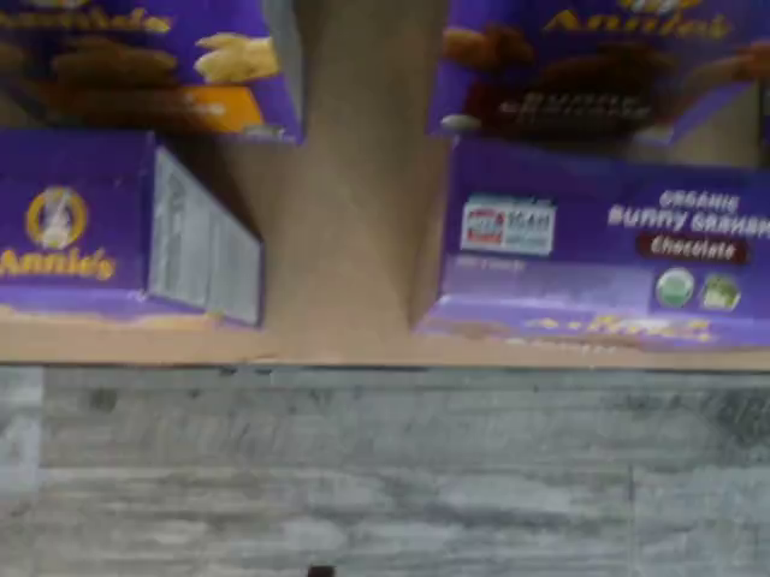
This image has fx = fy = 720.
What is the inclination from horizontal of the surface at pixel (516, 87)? 89 deg
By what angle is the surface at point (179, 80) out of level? 87 deg
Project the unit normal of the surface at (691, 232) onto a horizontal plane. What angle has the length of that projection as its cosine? 87 deg
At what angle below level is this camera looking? 85 deg
